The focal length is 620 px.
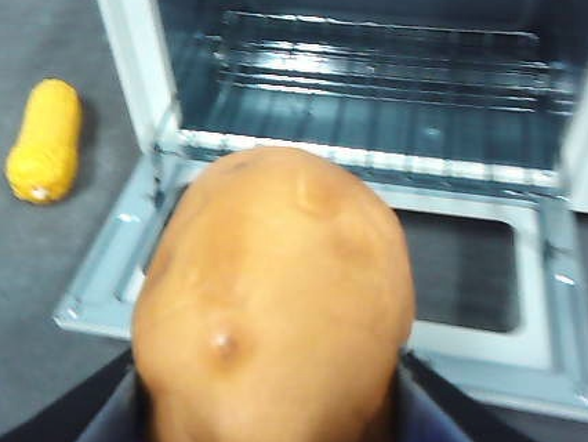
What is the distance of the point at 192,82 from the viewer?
460 millimetres

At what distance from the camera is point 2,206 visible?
0.462 m

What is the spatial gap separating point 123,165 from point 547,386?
13.38 inches

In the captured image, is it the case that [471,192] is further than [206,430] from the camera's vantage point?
Yes

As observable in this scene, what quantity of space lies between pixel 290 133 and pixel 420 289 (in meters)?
0.154

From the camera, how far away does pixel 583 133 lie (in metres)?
0.377

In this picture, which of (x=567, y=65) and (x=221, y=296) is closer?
(x=221, y=296)

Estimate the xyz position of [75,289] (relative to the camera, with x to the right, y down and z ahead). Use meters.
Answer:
(-0.129, 0.040, 0.363)

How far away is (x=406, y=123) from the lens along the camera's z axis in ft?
1.584

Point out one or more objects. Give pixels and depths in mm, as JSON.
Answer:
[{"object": "orange-brown potato", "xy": [269, 328], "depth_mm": 104}, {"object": "cream-white oven", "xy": [374, 94], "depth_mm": 506}]

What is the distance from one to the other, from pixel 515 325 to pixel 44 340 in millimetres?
294

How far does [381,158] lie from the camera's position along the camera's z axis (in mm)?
426

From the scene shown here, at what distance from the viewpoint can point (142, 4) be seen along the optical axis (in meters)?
0.366

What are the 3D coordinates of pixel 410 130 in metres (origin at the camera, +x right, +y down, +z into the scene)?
(0.088, -0.068, 0.478)

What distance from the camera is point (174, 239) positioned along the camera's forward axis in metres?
0.121

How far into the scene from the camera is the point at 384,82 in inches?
20.19

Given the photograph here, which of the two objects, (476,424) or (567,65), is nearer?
(476,424)
